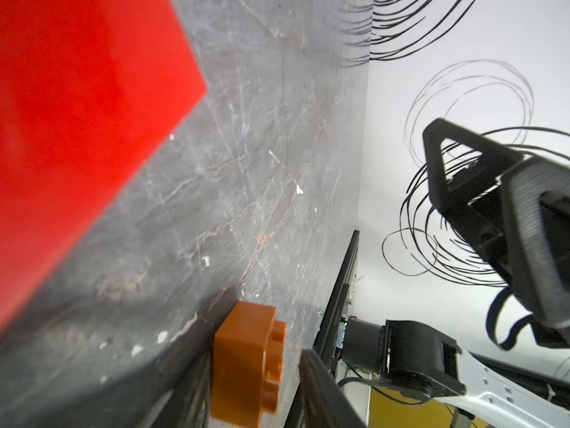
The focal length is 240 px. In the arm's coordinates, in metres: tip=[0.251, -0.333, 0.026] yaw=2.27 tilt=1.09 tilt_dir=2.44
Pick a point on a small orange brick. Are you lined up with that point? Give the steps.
Small orange brick: at (246, 359)
Spot straight below the gripper: (253, 351)
Error right in the picture ~ -0.011 m
Error up in the picture ~ 0.008 m (measured parallel to the ground, though from here the point appears below the landing spot)
Picture right, in the arm's axes = (cos(yaw), sin(yaw)) = (cos(2.27), sin(2.27)) = (-0.644, 0.765)
Picture up, in the arm's axes = (-sin(yaw), cos(yaw)) = (-0.765, -0.644)
Move = error right * picture right + error up * picture up = -0.011 * (-0.644, 0.765) + 0.008 * (-0.765, -0.644) = (0.001, -0.014) m
Target = tip + move = (0.251, -0.333) + (0.001, -0.014) = (0.252, -0.347) m
Length of the move = sqrt(0.001**2 + (-0.014)**2) = 0.014 m
Lined up (within 0.02 m)? 0.014 < 0.02, so yes
